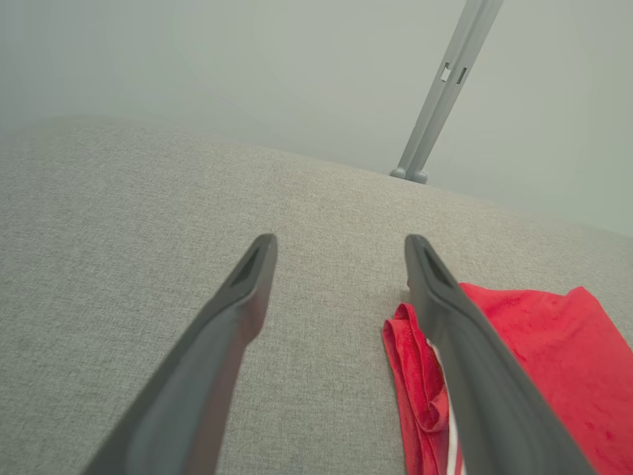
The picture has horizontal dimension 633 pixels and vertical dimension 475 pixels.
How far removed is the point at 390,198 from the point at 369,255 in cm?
12.6

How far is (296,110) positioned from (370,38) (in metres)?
0.20

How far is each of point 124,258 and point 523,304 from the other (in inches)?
12.91

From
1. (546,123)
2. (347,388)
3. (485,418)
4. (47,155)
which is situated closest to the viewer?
(485,418)

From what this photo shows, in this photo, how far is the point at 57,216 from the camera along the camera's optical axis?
0.26 m

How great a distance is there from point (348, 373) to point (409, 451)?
57mm

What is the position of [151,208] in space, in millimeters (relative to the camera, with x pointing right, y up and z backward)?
(-145, 25, -289)

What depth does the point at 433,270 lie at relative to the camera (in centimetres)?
9.3

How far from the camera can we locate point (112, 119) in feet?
1.32

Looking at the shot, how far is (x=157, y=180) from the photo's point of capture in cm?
32.2

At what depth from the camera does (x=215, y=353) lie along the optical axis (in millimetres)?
72

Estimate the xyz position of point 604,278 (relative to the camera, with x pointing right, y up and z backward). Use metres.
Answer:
(0.367, -0.052, -0.385)

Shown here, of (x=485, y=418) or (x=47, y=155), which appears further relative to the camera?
(x=47, y=155)

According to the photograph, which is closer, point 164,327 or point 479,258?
point 164,327

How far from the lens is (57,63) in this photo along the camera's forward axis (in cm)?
60.3

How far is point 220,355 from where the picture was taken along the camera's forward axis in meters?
0.07

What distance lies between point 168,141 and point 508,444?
1.377 feet

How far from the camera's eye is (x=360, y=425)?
197 mm

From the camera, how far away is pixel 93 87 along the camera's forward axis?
2.097 ft

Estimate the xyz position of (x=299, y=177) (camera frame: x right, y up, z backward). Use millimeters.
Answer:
(-20, 73, -391)

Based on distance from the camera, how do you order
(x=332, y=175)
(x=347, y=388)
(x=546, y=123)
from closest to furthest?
(x=347, y=388) → (x=332, y=175) → (x=546, y=123)

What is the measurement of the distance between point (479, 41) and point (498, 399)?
0.74 metres

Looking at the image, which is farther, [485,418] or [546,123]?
[546,123]
